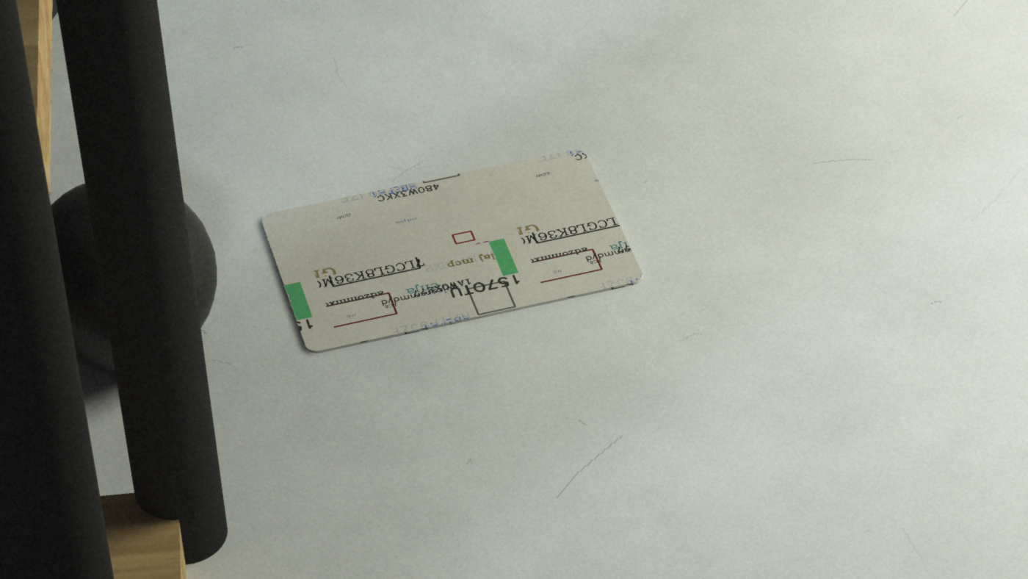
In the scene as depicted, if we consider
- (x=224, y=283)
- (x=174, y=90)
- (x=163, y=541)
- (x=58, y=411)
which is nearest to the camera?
(x=58, y=411)

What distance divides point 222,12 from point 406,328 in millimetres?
141

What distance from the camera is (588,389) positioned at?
78.6 centimetres

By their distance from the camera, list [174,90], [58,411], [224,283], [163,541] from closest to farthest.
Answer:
[58,411], [163,541], [224,283], [174,90]

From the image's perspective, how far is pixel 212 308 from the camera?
81.2 centimetres

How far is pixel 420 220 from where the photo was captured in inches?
32.79

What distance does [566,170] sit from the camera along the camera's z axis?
84.6 centimetres

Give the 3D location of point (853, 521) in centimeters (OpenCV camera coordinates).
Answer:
(7.8, 5.3, 75.1)

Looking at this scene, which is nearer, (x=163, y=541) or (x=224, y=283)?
(x=163, y=541)

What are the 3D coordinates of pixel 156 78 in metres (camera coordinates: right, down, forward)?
(-0.072, -0.042, 0.660)

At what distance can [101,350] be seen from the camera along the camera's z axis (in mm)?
772

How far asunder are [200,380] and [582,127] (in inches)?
7.01

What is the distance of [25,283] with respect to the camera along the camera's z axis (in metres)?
0.372

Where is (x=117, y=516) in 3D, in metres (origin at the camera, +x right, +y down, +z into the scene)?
(-0.089, 0.051, 0.739)

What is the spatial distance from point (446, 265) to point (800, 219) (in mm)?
90

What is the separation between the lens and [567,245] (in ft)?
2.702

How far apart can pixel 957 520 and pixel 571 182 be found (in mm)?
150

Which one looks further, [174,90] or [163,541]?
[174,90]

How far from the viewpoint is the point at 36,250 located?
0.372m

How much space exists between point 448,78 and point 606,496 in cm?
16.2

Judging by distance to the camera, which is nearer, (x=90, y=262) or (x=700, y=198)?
(x=90, y=262)

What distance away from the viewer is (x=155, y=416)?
71.6 cm

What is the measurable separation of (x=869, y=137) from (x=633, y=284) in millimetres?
84
